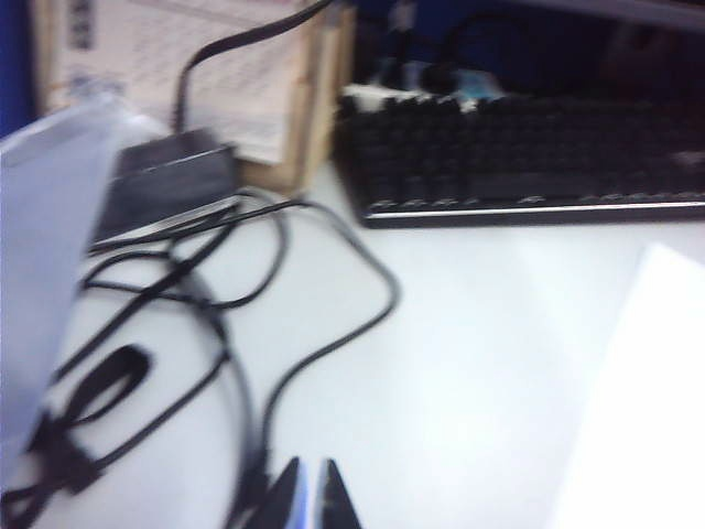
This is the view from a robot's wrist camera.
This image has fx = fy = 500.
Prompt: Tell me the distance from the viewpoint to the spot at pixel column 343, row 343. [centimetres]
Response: 28.2

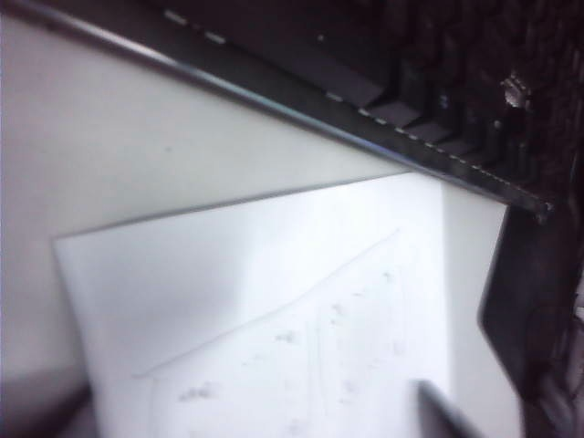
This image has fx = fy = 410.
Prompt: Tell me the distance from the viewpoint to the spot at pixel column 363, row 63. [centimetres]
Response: 11.7

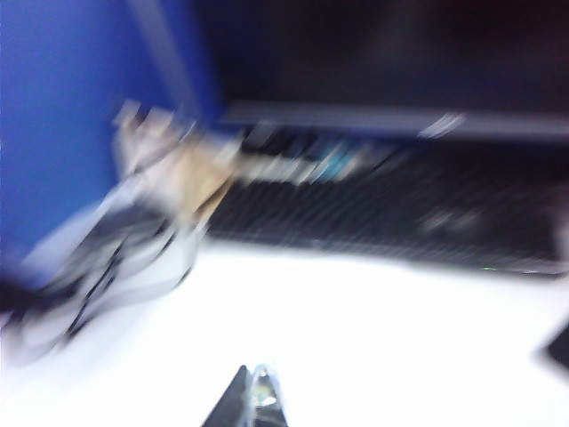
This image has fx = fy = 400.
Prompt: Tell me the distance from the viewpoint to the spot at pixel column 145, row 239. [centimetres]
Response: 60.6

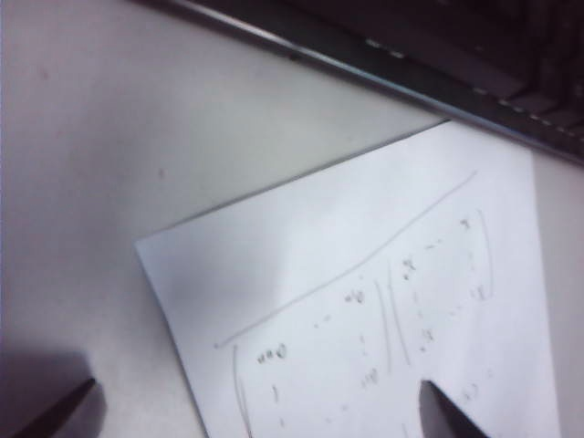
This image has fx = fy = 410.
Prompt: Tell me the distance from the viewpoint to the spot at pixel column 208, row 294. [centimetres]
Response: 12.3

